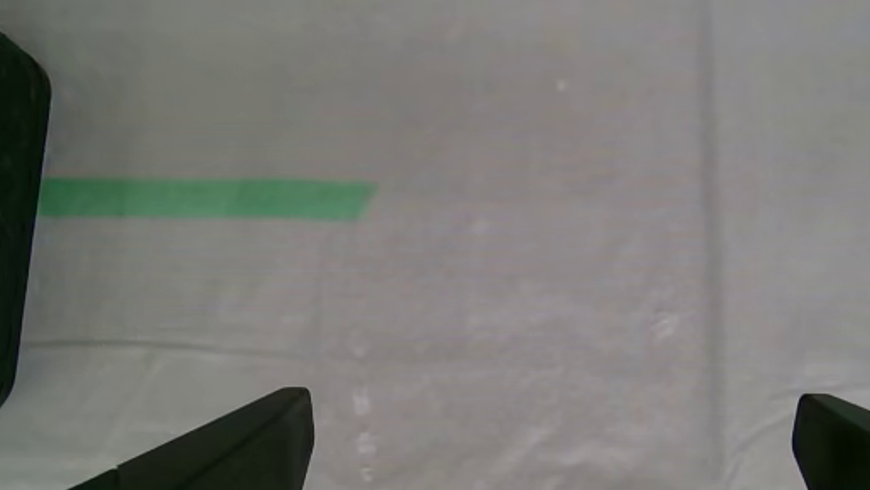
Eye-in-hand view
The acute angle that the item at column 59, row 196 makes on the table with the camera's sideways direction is 1°.
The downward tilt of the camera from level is 77°.
